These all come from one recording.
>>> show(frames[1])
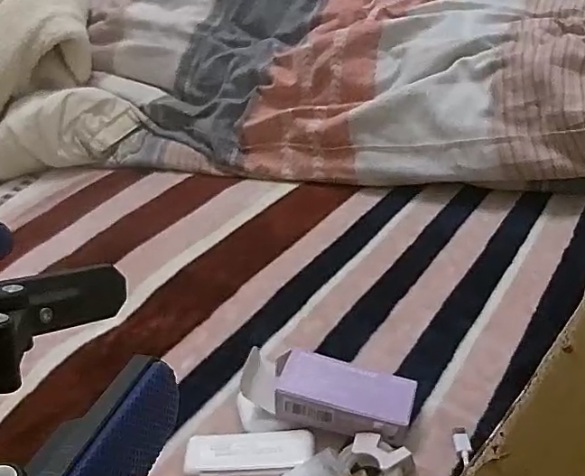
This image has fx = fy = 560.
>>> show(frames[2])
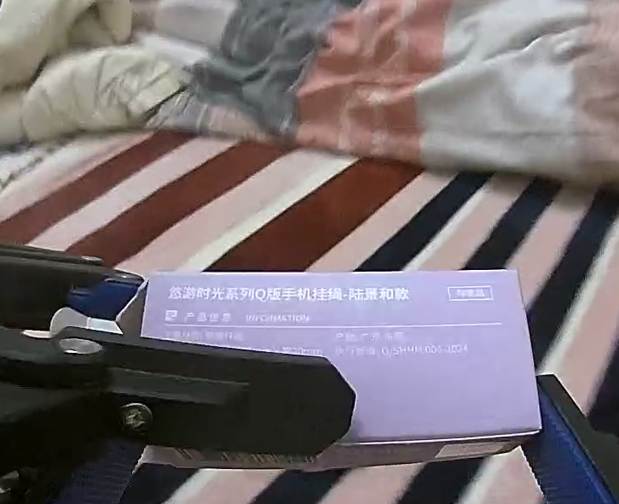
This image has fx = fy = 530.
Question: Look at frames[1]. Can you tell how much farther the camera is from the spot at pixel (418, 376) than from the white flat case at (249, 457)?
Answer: Approximately 2.0 inches.

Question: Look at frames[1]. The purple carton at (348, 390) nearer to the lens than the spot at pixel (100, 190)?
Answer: yes

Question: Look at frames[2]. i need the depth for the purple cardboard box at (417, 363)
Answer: Around 3.7 inches.

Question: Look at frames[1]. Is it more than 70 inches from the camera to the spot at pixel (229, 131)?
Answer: no

